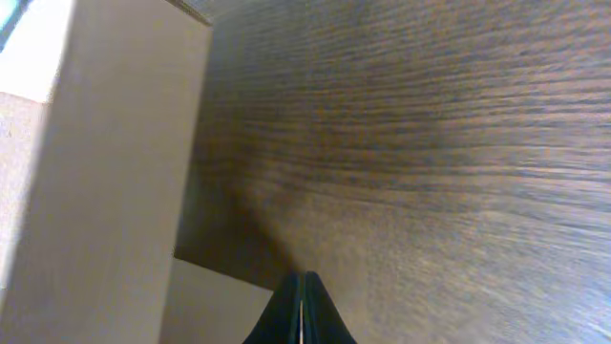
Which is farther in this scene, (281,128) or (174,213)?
(281,128)

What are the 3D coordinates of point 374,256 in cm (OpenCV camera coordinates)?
(3.4, 4.0, 14.6)

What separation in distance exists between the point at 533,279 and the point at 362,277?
70 millimetres

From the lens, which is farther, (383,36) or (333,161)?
(333,161)

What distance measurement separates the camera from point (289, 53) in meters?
0.163

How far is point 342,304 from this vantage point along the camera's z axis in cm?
16.2

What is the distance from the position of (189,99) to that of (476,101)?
101 millimetres

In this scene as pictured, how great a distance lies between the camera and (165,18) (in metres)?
0.095

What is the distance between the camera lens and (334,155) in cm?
15.3

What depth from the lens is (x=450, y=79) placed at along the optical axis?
4.57 inches

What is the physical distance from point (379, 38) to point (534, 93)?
0.061 m

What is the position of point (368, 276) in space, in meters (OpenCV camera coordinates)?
(0.032, 0.051, 0.149)

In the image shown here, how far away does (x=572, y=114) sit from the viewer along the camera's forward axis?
9.6cm

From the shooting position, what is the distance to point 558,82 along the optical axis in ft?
0.317

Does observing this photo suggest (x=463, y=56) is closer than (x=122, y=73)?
No

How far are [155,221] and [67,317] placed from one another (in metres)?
0.033

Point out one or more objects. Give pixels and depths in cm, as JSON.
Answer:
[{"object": "box wall", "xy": [105, 182], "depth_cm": 9.0}]

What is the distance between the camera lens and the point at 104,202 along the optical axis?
9.0 cm
